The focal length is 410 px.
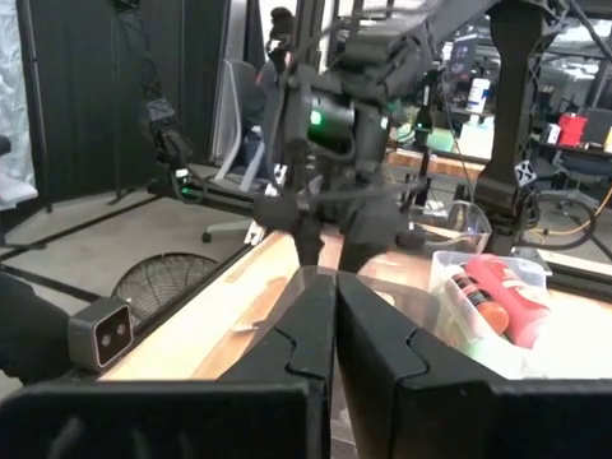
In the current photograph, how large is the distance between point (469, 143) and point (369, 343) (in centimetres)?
197.8

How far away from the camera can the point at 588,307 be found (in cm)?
60.1

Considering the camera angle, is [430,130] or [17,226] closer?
[430,130]

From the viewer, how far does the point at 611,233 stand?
369.8cm

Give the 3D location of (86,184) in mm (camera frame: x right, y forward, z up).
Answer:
(-1551, 2902, 320)

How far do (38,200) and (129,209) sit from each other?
565 millimetres

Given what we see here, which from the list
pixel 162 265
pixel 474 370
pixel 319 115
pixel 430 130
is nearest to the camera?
pixel 474 370

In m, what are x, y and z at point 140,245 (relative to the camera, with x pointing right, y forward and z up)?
(-0.977, 2.445, -0.094)

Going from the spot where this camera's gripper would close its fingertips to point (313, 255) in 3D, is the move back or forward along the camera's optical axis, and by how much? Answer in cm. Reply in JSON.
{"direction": "forward", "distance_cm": 31.1}

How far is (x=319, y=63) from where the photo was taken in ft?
2.176

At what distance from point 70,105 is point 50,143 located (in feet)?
0.915

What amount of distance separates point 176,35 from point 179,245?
1.734 metres

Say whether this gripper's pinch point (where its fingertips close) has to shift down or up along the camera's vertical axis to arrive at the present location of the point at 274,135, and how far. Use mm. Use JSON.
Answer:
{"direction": "up", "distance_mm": 103}

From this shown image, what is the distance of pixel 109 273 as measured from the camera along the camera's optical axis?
6.889 feet

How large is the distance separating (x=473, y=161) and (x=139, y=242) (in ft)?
6.203

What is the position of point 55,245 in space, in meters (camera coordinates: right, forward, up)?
(-1.408, 2.308, -0.089)

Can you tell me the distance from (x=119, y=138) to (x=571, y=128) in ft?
11.975

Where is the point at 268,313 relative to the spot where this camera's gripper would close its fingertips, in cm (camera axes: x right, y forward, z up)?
(-5.3, 36.7, -7.7)

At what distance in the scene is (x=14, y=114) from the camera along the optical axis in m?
2.252

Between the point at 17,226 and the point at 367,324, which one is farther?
the point at 17,226

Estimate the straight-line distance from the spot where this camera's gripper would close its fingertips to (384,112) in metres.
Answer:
0.317

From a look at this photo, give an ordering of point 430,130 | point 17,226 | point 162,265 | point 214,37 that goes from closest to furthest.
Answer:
point 162,265 < point 430,130 < point 17,226 < point 214,37

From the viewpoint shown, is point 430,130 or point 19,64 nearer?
point 430,130

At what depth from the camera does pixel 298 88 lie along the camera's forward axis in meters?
0.353

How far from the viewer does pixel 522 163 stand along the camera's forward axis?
1.931 feet

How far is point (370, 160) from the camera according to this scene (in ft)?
1.299

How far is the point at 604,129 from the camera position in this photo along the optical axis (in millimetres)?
3484
